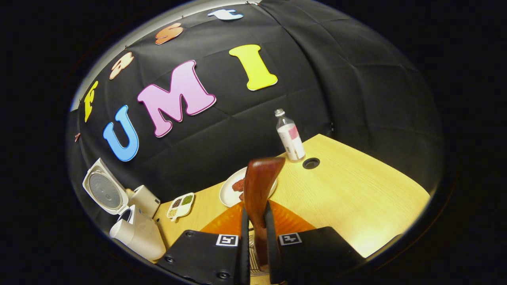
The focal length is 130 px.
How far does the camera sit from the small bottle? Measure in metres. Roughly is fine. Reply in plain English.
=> 0.36 m or so.
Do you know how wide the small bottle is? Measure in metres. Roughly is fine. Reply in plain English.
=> Just about 0.06 m.
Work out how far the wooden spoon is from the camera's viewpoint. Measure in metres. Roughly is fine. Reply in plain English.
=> Depth: 0.10 m.
